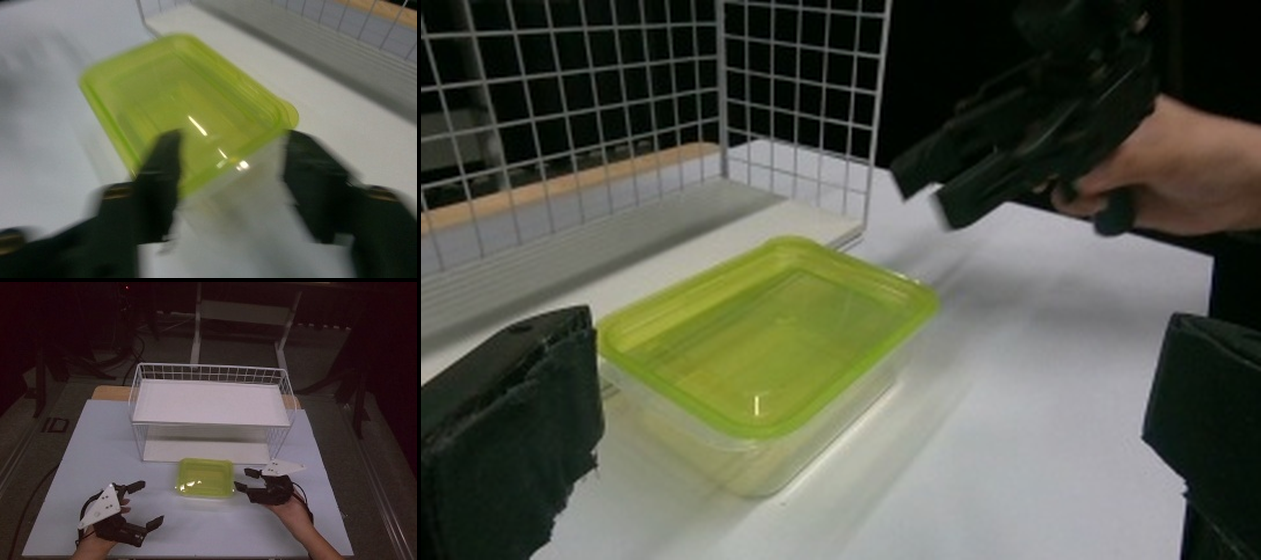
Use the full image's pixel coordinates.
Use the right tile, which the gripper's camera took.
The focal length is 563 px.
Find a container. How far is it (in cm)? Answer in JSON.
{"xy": [772, 341], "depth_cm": 28.7}
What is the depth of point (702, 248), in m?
0.401
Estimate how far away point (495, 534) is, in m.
0.065
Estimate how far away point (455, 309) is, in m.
0.310
